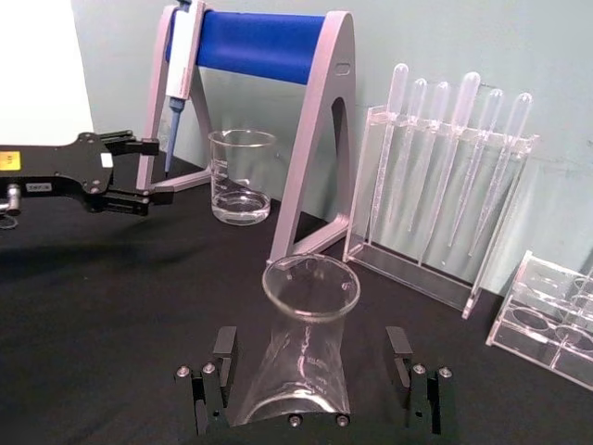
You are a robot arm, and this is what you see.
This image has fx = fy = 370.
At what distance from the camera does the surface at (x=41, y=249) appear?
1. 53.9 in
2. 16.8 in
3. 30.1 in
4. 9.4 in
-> 2
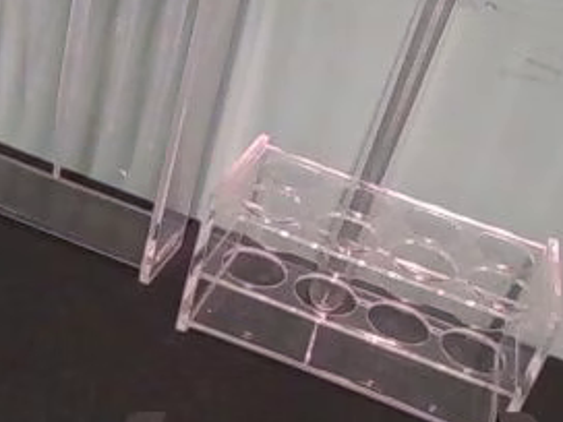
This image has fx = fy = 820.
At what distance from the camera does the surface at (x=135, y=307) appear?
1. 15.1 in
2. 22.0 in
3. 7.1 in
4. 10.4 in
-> 1
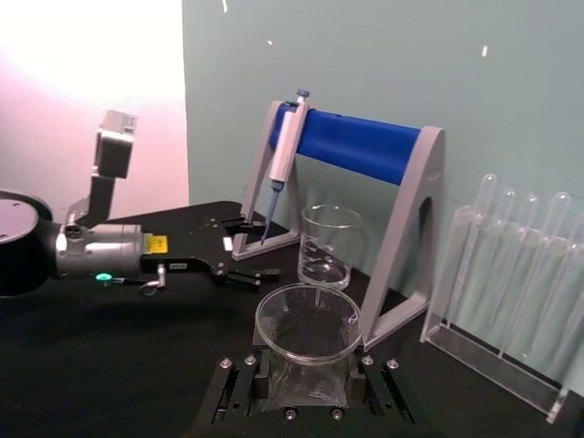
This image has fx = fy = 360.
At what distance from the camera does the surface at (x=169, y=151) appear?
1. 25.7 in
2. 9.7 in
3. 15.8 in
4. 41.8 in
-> 4
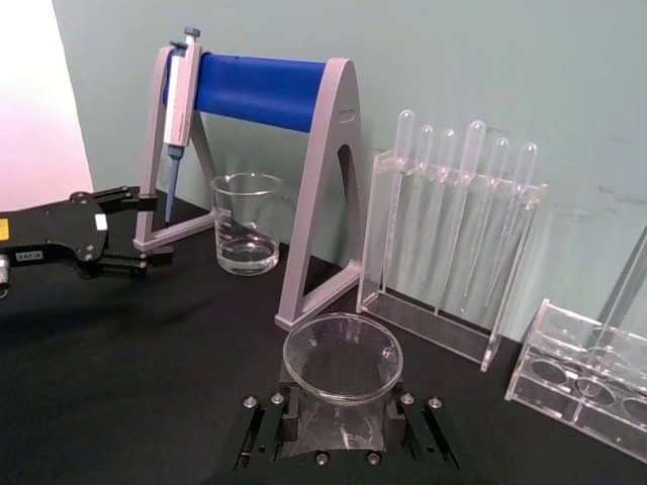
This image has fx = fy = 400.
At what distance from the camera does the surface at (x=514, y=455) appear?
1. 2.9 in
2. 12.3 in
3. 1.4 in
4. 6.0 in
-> 2
